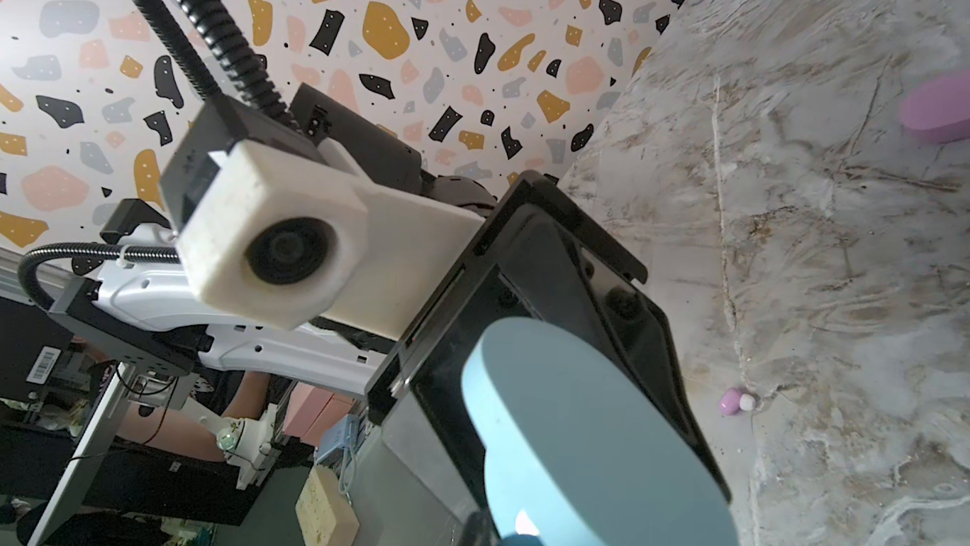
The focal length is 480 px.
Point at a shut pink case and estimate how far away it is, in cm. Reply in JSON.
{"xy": [956, 103], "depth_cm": 32.7}
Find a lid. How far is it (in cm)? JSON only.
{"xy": [591, 469], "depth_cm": 7.3}
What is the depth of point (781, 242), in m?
0.409
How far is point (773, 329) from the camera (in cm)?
38.5
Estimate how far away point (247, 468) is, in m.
1.229
